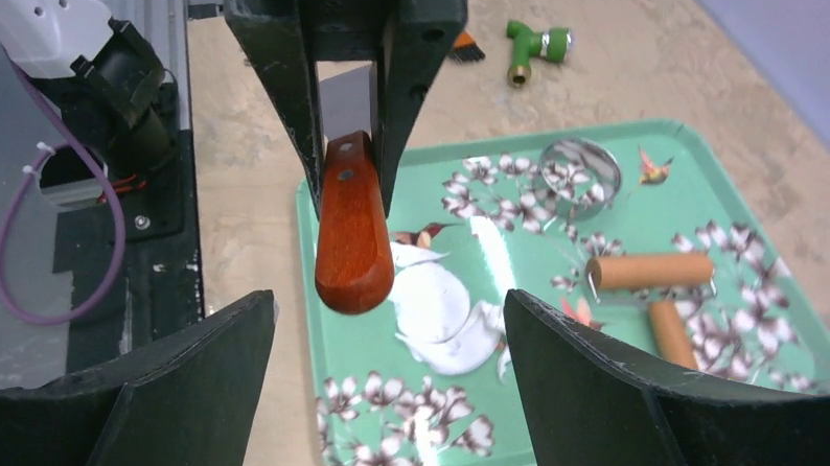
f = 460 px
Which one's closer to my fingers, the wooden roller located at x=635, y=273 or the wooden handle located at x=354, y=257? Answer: the wooden handle
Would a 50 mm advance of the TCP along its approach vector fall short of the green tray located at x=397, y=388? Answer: yes
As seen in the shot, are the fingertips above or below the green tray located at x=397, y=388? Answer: above
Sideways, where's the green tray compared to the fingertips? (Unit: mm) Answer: 4 mm to the right
